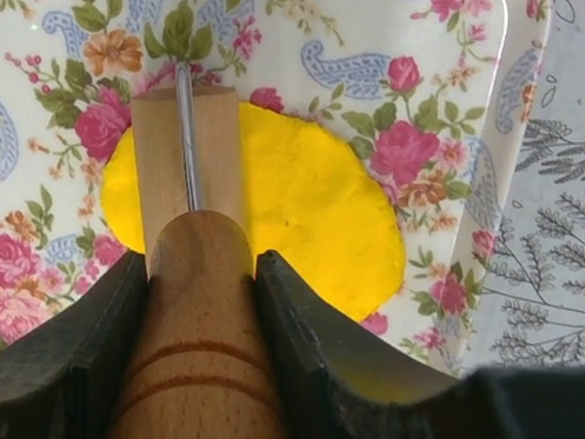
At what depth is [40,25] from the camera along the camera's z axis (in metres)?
0.232

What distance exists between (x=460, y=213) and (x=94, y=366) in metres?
0.197

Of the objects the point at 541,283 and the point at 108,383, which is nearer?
the point at 108,383

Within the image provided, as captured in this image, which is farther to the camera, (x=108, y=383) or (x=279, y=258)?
(x=279, y=258)

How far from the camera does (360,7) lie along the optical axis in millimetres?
225

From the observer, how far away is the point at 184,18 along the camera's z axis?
0.750 feet

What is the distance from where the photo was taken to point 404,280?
26.7 centimetres

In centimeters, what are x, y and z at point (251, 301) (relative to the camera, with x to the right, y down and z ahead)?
(-0.9, 1.8, 13.0)

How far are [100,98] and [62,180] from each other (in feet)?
0.141

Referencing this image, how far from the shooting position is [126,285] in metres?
0.116

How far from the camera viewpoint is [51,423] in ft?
0.207

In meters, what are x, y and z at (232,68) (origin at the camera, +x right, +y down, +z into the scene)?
(-0.024, -0.060, 0.235)

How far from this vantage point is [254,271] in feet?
0.461

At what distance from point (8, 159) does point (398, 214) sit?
0.173 meters

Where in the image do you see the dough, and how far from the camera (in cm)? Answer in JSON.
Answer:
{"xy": [318, 206], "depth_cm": 24.6}

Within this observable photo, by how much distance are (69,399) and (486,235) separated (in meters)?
0.204

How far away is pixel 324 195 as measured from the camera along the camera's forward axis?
0.244 meters

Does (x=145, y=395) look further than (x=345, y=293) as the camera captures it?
No
